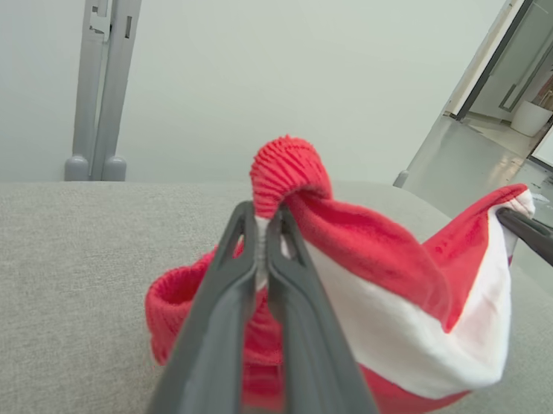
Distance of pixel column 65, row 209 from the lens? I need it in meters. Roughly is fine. 0.33
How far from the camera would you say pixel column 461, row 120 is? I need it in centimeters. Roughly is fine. 433
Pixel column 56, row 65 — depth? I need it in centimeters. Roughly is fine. 53
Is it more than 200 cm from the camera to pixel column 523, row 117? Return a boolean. True
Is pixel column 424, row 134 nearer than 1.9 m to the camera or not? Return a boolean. True
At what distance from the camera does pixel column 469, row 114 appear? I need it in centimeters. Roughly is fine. 431
